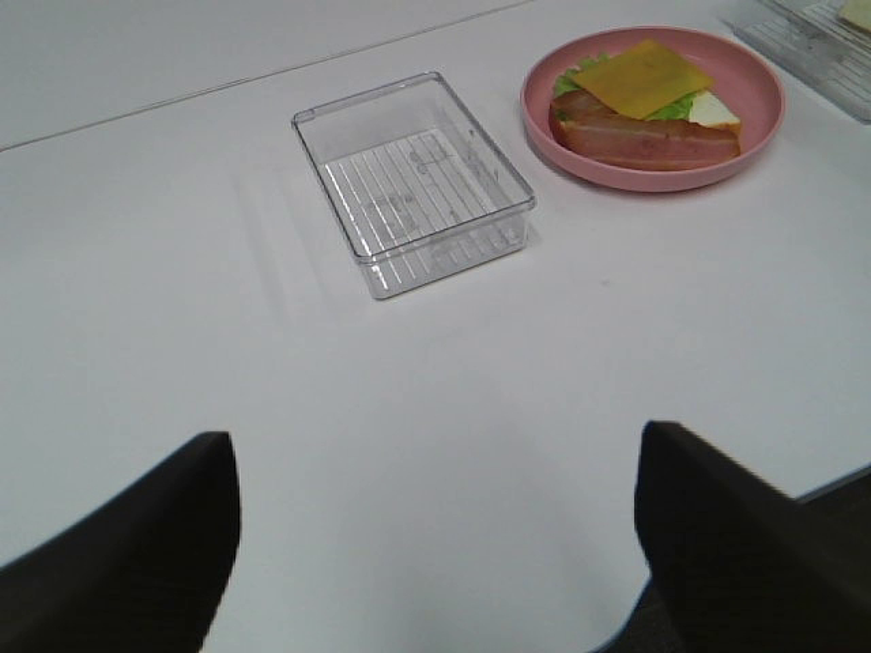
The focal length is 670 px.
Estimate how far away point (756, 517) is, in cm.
8.5
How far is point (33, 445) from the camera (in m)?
0.424
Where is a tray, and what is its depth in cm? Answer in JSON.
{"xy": [413, 203], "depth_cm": 54.2}
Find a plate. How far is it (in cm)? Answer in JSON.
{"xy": [762, 82], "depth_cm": 56.0}
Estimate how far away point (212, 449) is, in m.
0.107
